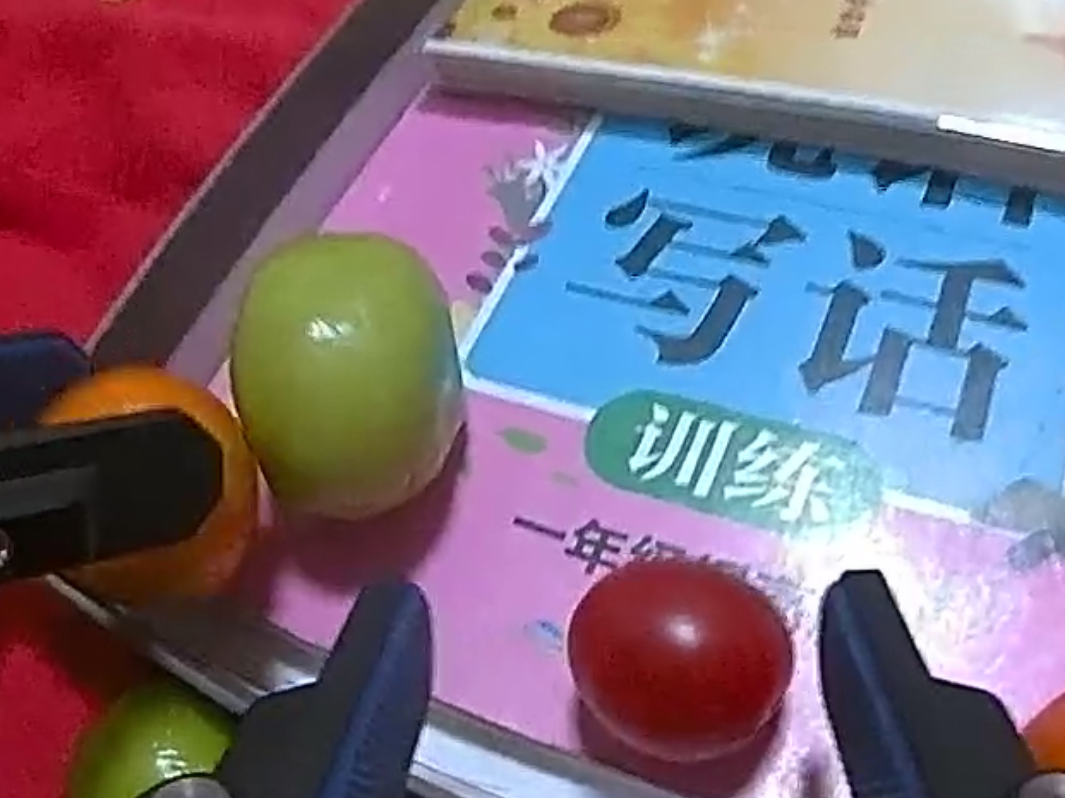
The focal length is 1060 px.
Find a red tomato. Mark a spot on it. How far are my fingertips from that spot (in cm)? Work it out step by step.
Where the fingertips would meet: at (642, 617), depth ~ 12.9 cm
Red tomato: at (678, 656), depth ~ 13.1 cm
Ahead = object depth - fingertip depth = 13.1 - 12.9 = 0.2 cm
Right of the fingertips ~ 0.5 cm
Down from the fingertips ~ 0.6 cm
Straight-line distance = sqrt(ahead**2 + right**2 + down**2) = sqrt(0.2**2 + 0.5**2 + 0.6**2) = 0.8 cm
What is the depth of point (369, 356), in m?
0.158
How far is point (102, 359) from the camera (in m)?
0.174
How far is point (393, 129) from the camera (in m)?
0.240
